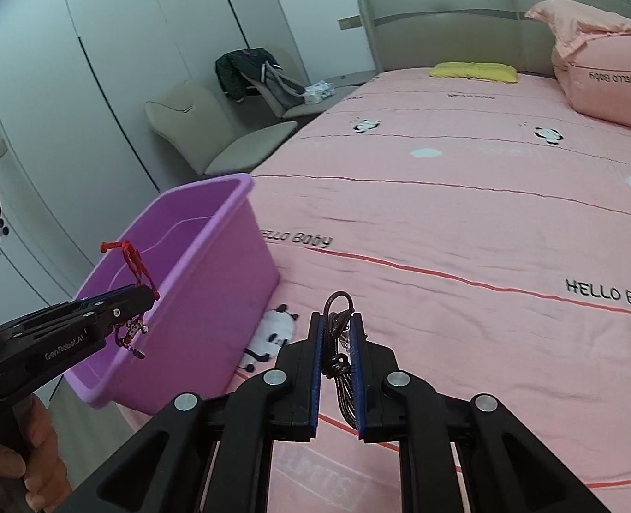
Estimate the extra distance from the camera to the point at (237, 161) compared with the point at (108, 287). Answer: The depth gap between the point at (108, 287) and the farther point at (237, 161) is 76.1 cm.
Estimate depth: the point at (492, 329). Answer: Seen from the camera, the point at (492, 329) lies at a depth of 29.2 cm.
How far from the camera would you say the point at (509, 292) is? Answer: The depth of the point at (509, 292) is 31.6 cm.
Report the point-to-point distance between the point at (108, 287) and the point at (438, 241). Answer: The point at (108, 287) and the point at (438, 241) are 55.8 cm apart.
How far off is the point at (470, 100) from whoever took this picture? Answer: The point at (470, 100) is at a depth of 84.6 cm.
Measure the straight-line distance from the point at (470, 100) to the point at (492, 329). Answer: The vector from the point at (470, 100) to the point at (492, 329) has a length of 96.2 cm.
